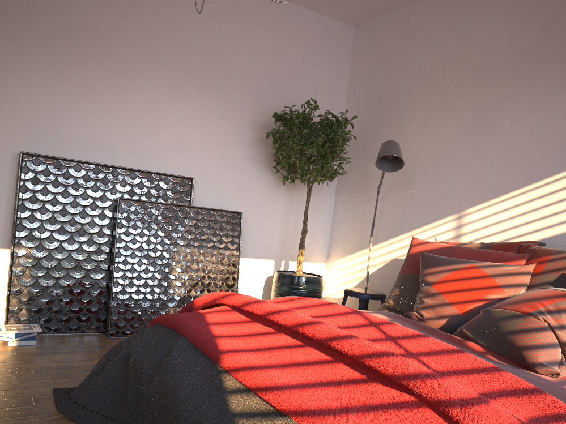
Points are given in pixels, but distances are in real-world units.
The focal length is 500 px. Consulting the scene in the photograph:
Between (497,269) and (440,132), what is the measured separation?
5.00 feet

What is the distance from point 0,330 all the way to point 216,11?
2894mm

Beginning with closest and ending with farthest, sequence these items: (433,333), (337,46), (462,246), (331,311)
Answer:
(331,311) < (433,333) < (462,246) < (337,46)

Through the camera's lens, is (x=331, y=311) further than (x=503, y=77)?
No

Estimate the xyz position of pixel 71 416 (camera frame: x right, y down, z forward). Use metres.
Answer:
(-0.92, 0.89, 2.14)

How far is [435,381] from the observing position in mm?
1228

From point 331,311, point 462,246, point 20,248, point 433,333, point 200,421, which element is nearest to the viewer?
point 200,421

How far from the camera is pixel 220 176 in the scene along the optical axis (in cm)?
427

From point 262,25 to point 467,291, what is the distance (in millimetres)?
2962

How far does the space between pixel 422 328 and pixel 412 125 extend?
219cm

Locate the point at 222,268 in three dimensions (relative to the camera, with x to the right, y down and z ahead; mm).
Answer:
(-490, 463, 4074)

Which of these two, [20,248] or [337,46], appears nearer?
[20,248]

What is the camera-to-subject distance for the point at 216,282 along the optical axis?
4.03 metres

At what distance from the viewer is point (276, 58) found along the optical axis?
4513mm

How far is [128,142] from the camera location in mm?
3864

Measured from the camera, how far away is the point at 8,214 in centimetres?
345

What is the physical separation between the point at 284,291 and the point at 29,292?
1.88 m

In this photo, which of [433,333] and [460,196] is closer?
[433,333]

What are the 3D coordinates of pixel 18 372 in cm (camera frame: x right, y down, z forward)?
(-142, 86, 265)

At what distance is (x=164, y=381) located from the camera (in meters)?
1.79

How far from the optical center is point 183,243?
12.8ft

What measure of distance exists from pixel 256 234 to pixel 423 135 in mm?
1635

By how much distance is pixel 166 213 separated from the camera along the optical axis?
386 centimetres
